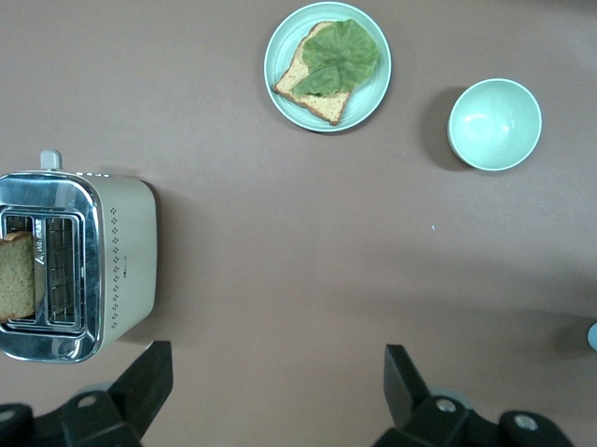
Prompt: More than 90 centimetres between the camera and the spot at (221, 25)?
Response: no

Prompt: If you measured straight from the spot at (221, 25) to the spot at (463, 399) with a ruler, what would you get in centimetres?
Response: 76.2 centimetres

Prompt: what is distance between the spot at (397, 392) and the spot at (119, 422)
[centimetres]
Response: 8.9 centimetres

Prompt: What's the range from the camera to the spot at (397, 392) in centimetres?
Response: 12.8 centimetres

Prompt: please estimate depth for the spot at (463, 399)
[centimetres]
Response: 63.4 centimetres

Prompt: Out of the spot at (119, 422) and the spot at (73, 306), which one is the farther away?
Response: the spot at (73, 306)

